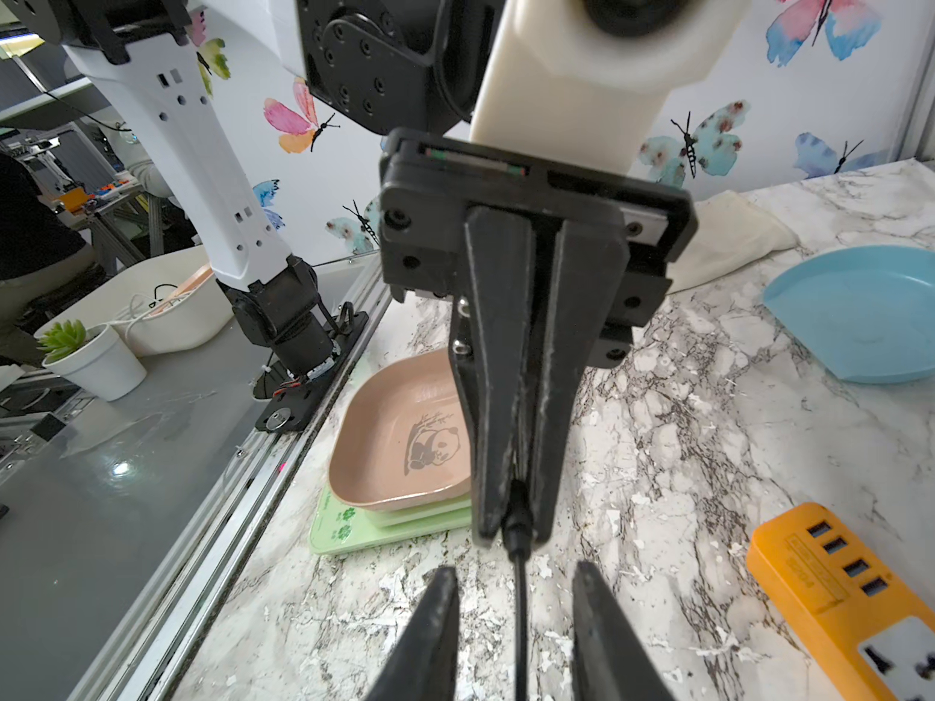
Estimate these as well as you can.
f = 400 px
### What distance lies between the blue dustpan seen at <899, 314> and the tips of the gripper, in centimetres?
It measures 42 centimetres.

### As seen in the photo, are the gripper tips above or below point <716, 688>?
In the photo, the gripper tips are above point <716, 688>.

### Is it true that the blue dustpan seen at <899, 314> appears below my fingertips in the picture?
No.

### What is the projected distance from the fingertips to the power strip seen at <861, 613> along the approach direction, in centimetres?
Around 6 centimetres to go.

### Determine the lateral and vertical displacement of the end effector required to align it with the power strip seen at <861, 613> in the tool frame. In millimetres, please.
Move the gripper 173 millimetres right and 104 millimetres down.

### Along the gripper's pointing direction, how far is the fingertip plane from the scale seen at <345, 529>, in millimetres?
Roughly 172 millimetres ahead of the tips.

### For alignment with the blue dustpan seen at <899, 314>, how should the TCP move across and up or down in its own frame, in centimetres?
Move 33 centimetres right and 3 centimetres down.

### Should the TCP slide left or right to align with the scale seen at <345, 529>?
Left!

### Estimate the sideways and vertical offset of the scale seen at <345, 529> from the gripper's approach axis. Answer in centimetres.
In the gripper's own frame, pointing the fingers straight at the scale seen at <345, 529> calls for a shift of 13 centimetres left and 17 centimetres down.

